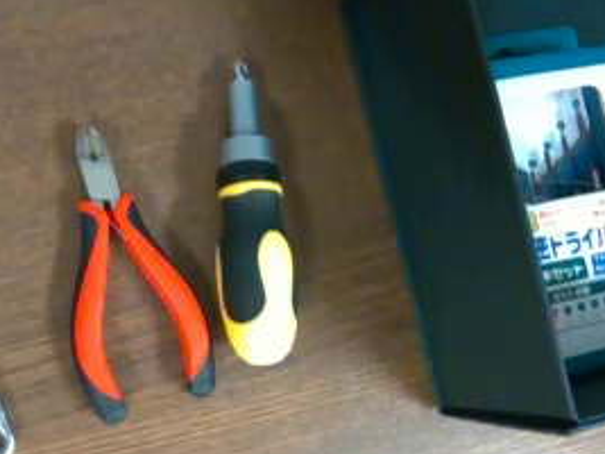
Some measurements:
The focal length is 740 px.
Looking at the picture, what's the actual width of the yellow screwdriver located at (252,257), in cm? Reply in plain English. My estimate is 2.2 cm.
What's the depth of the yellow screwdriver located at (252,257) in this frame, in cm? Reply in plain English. Estimated at 26.9 cm.
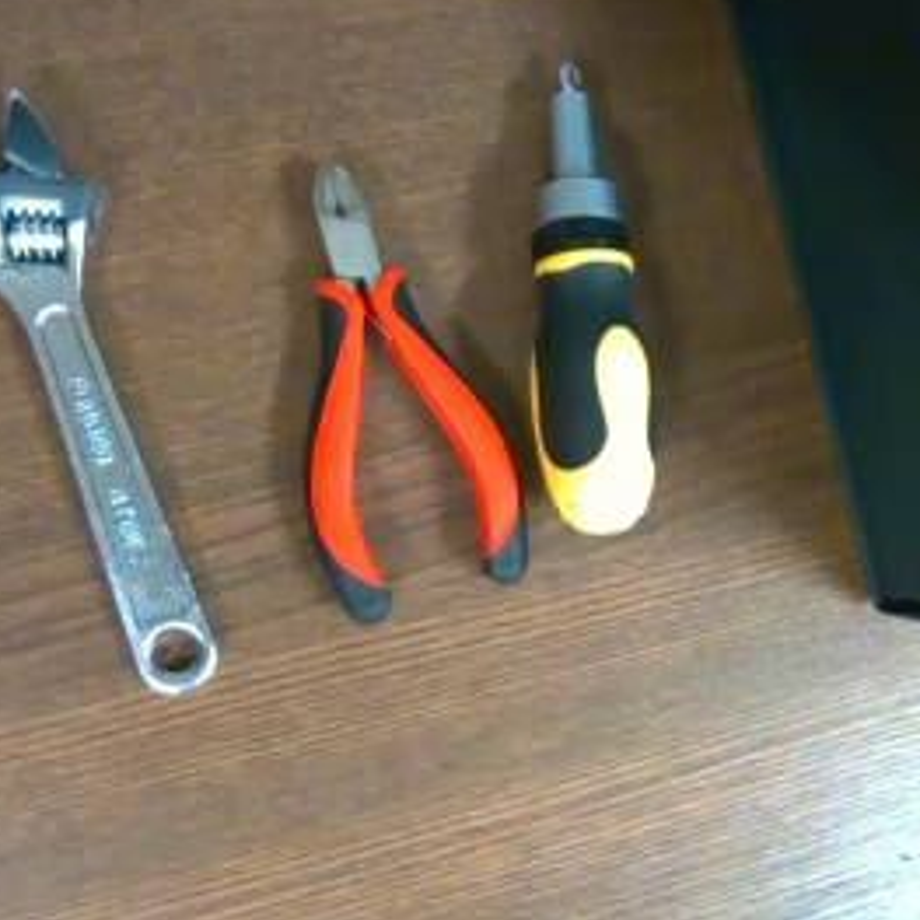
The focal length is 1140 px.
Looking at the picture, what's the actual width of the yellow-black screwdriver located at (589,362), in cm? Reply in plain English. My estimate is 2.2 cm.
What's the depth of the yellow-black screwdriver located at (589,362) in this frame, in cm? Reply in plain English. Estimated at 26.8 cm.
